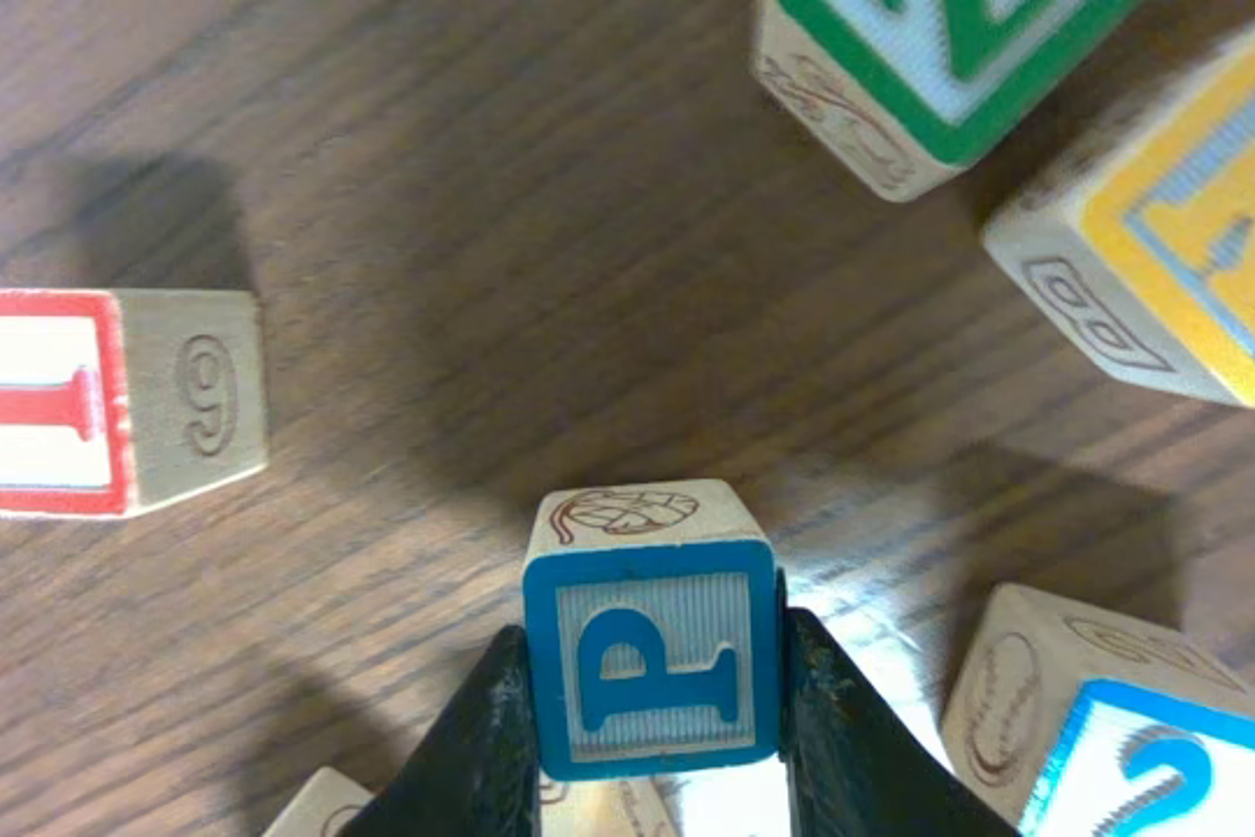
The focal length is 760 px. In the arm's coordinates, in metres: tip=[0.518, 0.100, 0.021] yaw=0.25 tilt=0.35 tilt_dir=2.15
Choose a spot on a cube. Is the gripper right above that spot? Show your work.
Cube: pixel (651, 577)
Spot straight below the gripper: (639, 692)
Error right in the picture ~ 0.001 m
Error up in the picture ~ 0.017 m
Picture right, in the arm's axes = (cos(yaw), sin(yaw)) = (cos(0.25), sin(0.25)) = (0.969, 0.247)
Picture up, in the arm's axes = (-sin(yaw), cos(yaw)) = (-0.247, 0.969)
Move = error right * picture right + error up * picture up = 0.001 * (0.969, 0.247) + 0.017 * (-0.247, 0.969) = (-0.003, 0.017) m
Goal = tip + move = (0.518, 0.100) + (-0.003, 0.017) = (0.515, 0.117) m
Distance to move = sqrt((-0.003)**2 + 0.017**2) = 0.017 m
Lined up (within 0.02 m)? 0.017 < 0.02, so yes
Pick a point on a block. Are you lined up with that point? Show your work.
Block: pixel (87, 387)
Spot straight below the gripper: (639, 692)
Error right in the picture ~ -0.071 m
Error up in the picture ~ 0.038 m
Picture right, in the arm's axes = (cos(yaw), sin(yaw)) = (cos(0.25), sin(0.25)) = (0.969, 0.247)
Picture up, in the arm's axes = (-sin(yaw), cos(yaw)) = (-0.247, 0.969)
Move = error right * picture right + error up * picture up = -0.071 * (0.969, 0.247) + 0.038 * (-0.247, 0.969) = (-0.078, 0.019) m
Goal = tip + move = (0.518, 0.100) + (-0.078, 0.019) = (0.440, 0.119) m
Distance to move = sqrt((-0.078)**2 + 0.019**2) = 0.080 m
Lined up (within 0.02 m)? 0.080 >= 0.02, so no
